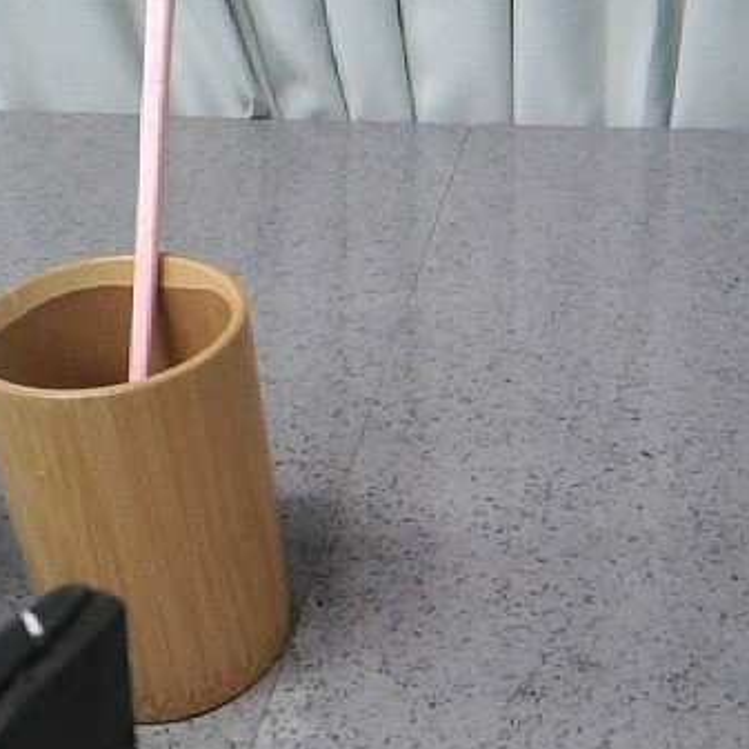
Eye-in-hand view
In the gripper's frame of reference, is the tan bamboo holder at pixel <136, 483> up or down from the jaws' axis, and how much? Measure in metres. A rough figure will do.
Move 0.07 metres down.
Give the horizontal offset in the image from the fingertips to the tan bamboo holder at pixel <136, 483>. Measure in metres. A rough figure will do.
Best guess: 0.09 metres to the left.
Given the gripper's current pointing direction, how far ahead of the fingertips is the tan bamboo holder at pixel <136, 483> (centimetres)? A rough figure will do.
17 centimetres in the pointing direction.
